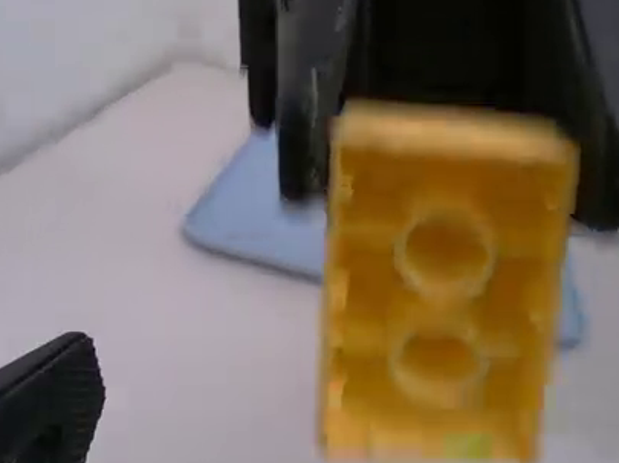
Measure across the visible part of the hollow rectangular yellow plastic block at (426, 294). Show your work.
True size ≈ 3.1 cm
Endpoints: (324, 288), (558, 302)
Apparent size = √((558 − 324)² + (302 − 288)²) = 234 px
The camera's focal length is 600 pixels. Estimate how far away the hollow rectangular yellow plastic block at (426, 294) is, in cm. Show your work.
Distance from the camera = focal length × true size / apparent size = 600 × 3.1 / 234 = 7.9 cm
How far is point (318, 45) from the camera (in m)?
0.084
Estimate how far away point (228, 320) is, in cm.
45.5
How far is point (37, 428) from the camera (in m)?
0.078
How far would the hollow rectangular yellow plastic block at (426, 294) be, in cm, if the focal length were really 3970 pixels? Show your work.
Distance from the camera = focal length × true size / apparent size = 3970 × 3.1 / 234 = 52.6 cm
